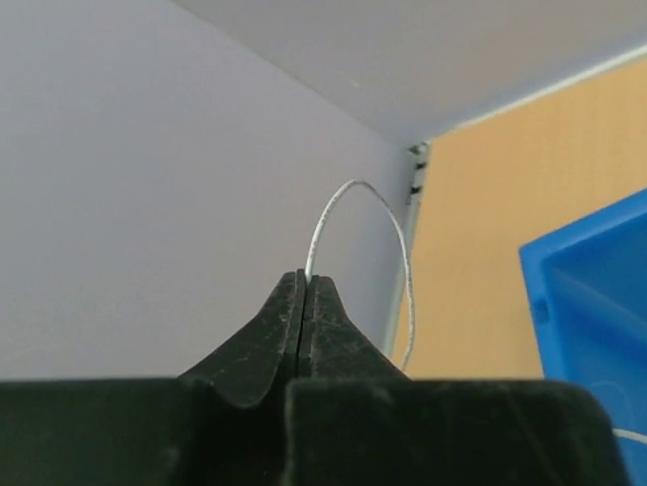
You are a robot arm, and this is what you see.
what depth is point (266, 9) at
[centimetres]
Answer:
43.2
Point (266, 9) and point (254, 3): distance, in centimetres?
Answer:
1.1
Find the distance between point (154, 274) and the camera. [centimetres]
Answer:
40.5
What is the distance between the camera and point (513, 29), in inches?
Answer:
15.4
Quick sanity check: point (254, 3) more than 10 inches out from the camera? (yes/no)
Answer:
Yes.
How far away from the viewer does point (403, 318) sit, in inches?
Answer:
18.3
